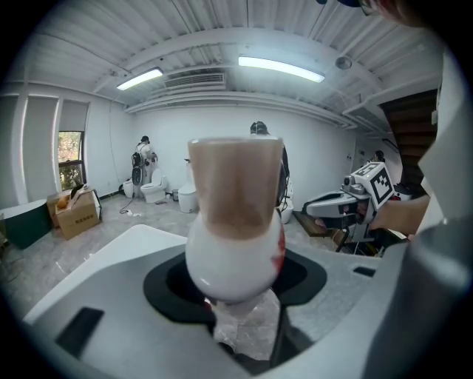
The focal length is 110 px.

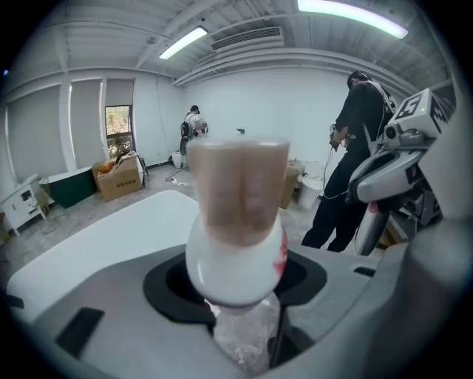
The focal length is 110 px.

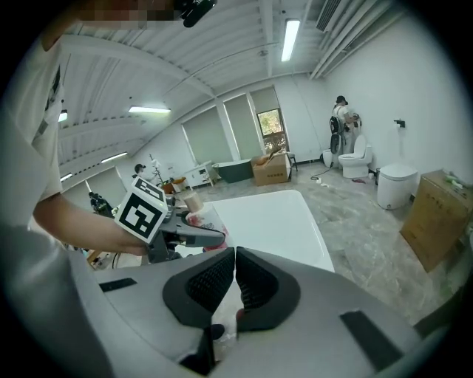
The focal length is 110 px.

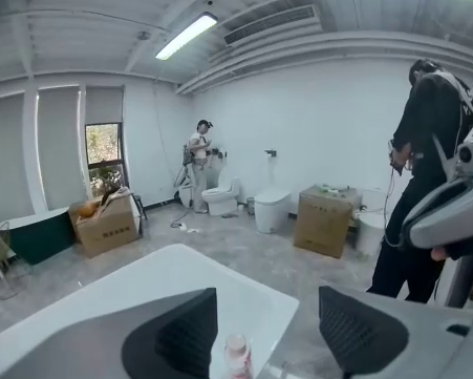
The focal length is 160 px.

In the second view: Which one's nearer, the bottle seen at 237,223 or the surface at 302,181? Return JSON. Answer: {"result": "bottle seen at 237,223"}
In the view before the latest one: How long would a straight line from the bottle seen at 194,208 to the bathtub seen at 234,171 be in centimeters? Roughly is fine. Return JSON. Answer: {"result_cm": 315}
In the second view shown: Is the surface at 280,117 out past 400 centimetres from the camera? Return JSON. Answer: {"result": false}
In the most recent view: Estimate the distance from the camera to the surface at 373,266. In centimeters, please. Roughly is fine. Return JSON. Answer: {"result_cm": 114}
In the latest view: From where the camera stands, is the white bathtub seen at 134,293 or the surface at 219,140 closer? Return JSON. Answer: {"result": "white bathtub seen at 134,293"}
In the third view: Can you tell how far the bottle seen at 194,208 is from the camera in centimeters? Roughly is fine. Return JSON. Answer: {"result_cm": 21}
